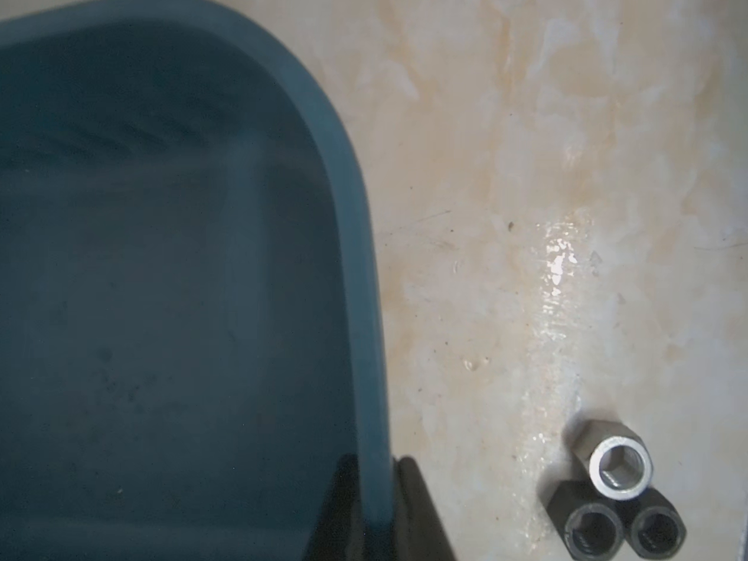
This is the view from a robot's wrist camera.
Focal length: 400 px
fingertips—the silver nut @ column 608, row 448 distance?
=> ~11.5 centimeters
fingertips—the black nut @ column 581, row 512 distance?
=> ~11.2 centimeters
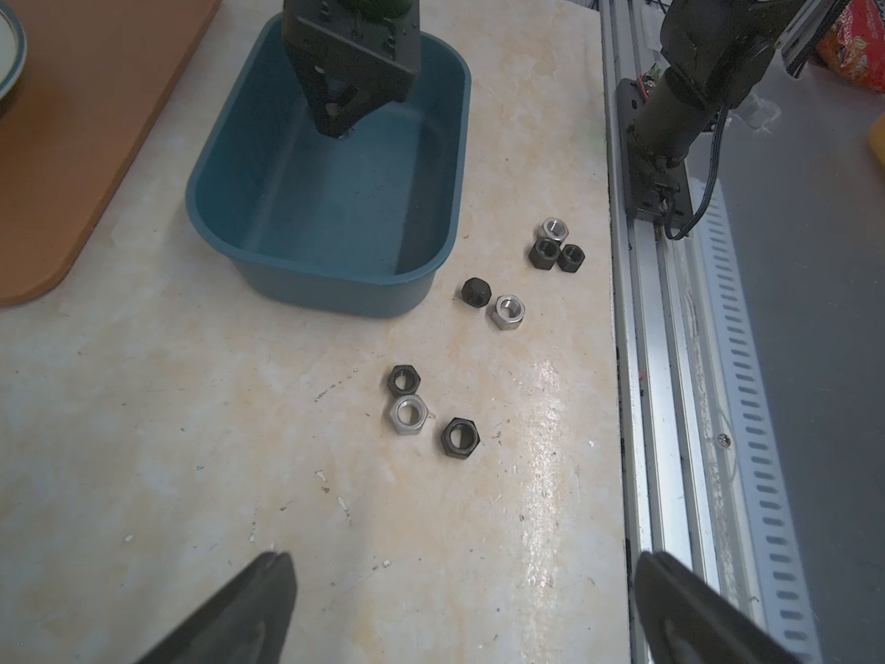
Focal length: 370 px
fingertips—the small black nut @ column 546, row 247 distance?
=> ~28.1 centimeters
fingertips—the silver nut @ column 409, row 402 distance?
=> ~16.2 centimeters
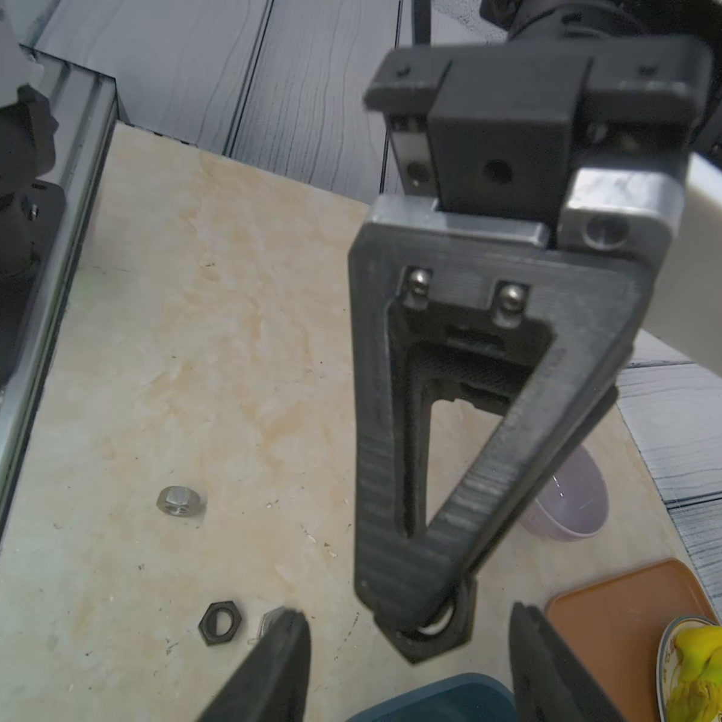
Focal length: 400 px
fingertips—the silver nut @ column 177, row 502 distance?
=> ~25.4 centimeters
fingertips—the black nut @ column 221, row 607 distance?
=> ~23.9 centimeters
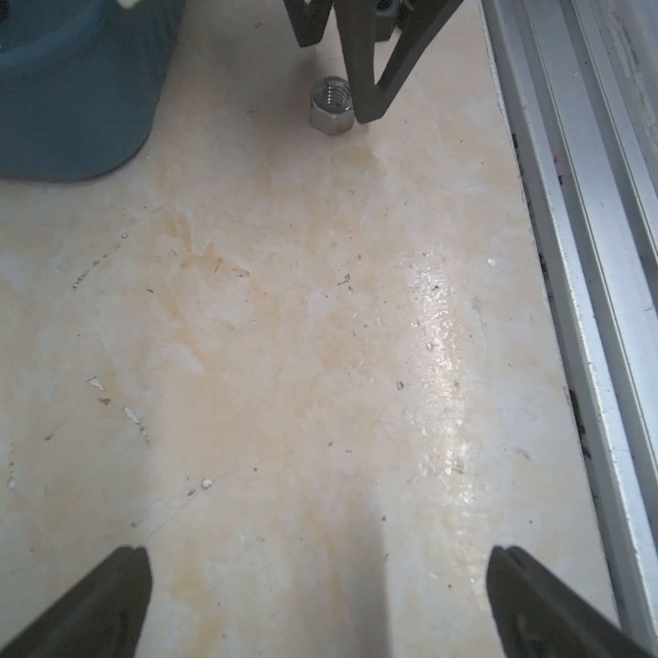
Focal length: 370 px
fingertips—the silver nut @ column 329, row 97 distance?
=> ~19.7 centimeters
